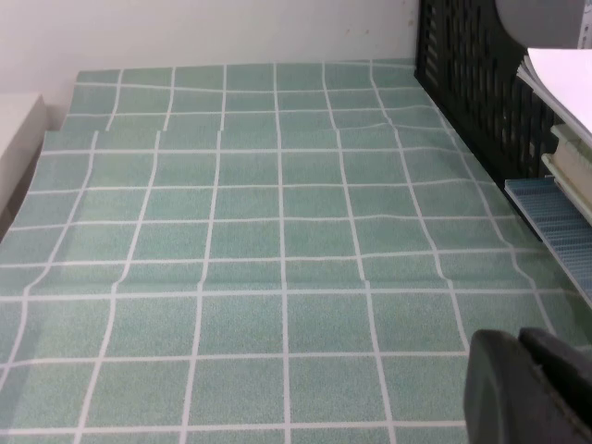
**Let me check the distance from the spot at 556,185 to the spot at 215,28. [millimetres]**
355

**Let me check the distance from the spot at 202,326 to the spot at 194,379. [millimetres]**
34

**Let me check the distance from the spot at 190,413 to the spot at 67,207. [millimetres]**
191

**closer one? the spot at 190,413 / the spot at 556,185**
spot at 190,413

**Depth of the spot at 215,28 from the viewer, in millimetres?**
536

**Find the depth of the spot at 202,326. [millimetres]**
311

